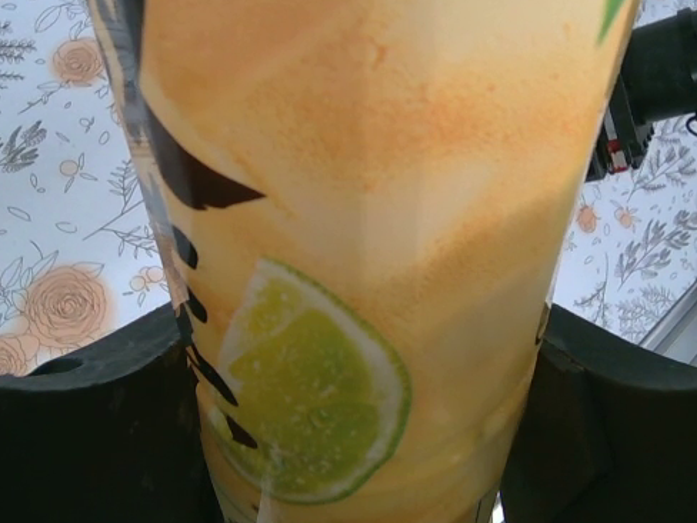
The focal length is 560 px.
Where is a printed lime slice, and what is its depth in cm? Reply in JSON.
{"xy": [319, 383], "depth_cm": 7.5}
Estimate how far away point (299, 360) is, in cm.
7.4
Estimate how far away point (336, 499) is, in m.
0.087
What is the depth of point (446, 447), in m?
0.085
